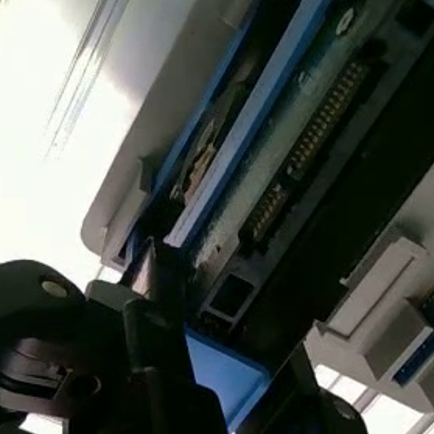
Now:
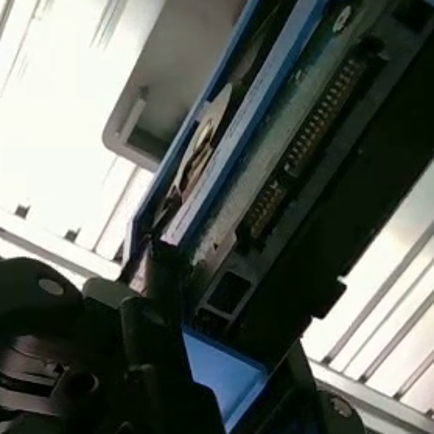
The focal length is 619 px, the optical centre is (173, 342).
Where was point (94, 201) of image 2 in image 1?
hidden
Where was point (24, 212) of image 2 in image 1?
out of view
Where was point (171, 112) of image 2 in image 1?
hidden
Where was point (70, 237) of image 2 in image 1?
hidden
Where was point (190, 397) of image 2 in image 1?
on the gripper
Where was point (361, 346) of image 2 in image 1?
out of view
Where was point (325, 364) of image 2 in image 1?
out of view
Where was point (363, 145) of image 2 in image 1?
moved
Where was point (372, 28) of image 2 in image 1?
on the gripper
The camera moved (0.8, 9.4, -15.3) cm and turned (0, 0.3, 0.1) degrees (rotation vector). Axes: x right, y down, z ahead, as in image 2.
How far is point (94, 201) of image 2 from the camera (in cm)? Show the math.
Match in image 1: hidden, so can't triangulate
Estimated depth ≈ 45.5 cm
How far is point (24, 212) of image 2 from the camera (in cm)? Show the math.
Match in image 1: out of view, so can't triangulate
Estimated depth ≈ 46.0 cm
